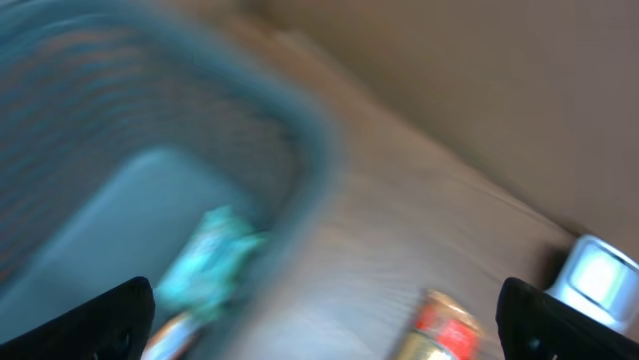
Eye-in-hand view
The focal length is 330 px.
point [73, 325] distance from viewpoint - 6.6 centimeters
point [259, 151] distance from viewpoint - 33.7 centimeters
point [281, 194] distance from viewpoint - 38.1 centimeters
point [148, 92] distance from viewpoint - 35.3 centimeters
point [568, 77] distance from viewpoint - 41.9 centimeters
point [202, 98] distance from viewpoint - 31.1 centimeters
